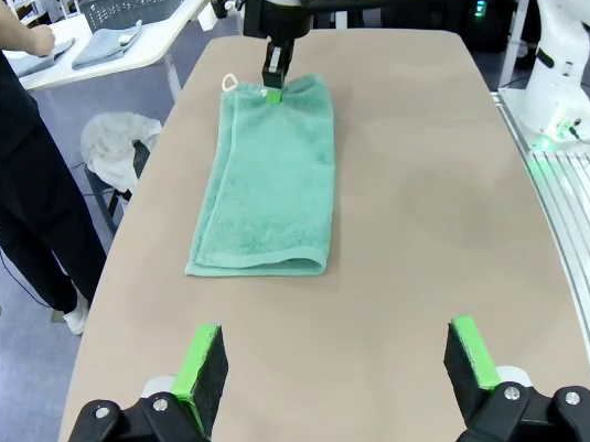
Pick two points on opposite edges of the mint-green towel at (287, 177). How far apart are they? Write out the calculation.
Actual size ≈ 18.1 cm
Endpoints: (211, 173), (333, 180)
Size in pixels = √((333 − 211)² + (180 − 173)²) = 122 px
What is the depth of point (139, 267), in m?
0.47
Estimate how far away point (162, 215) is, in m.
0.53
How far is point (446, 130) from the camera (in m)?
0.62
